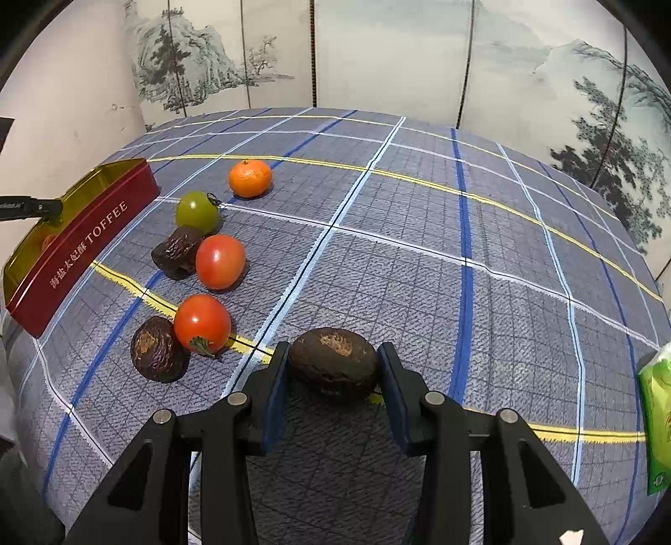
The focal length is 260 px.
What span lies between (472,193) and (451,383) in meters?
0.214

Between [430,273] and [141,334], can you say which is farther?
[430,273]

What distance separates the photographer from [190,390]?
4.38 inches

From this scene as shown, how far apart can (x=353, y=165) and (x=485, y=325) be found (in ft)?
0.710

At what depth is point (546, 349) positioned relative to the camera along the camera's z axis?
0.121 meters

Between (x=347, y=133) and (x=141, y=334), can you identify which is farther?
(x=347, y=133)

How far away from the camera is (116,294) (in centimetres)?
14.9

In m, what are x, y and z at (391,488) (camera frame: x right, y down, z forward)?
(0.025, 0.088, 0.084)

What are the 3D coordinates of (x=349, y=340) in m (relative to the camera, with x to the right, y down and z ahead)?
(0.007, 0.023, 0.106)

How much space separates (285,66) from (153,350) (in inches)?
41.99

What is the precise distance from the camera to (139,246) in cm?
18.5

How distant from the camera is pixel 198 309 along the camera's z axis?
0.368 ft

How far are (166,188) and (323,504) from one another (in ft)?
1.114

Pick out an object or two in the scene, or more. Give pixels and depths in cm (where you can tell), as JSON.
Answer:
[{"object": "green packet", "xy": [659, 419]}, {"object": "dark brown wrinkled fruit", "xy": [334, 364], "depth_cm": 9.6}, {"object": "orange", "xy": [250, 178], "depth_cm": 20.4}, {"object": "blue-grey checked cloth", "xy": [420, 252], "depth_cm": 17.5}, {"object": "green tomato", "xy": [197, 213], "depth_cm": 16.7}, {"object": "tin", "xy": [80, 256]}]

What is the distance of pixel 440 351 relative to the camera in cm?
12.6

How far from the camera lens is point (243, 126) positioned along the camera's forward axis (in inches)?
15.91

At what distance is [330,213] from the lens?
204 mm

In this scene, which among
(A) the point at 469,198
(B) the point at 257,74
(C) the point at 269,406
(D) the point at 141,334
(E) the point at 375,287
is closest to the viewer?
(C) the point at 269,406
